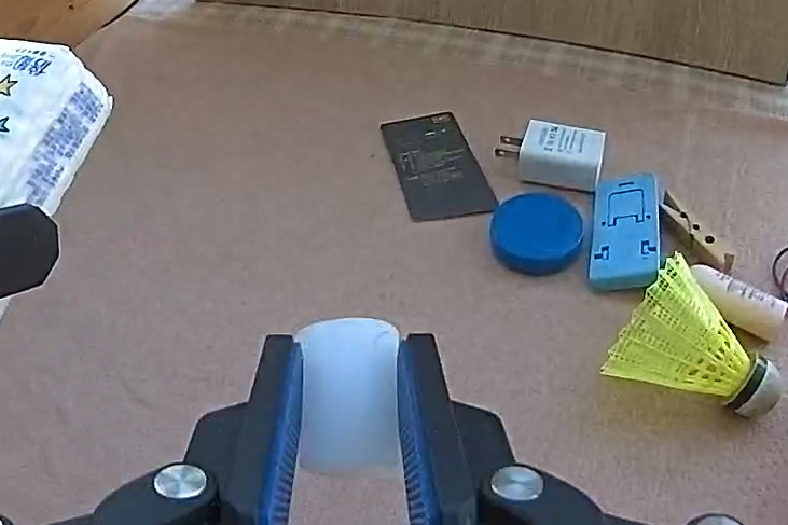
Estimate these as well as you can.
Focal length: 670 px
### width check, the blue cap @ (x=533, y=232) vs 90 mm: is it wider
No.

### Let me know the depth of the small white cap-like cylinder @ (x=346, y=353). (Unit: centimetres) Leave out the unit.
12.3

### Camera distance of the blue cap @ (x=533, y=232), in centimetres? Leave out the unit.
33.6

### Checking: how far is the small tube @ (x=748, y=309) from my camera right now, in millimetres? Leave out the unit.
268

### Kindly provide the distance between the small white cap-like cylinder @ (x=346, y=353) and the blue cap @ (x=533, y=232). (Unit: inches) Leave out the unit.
9.2

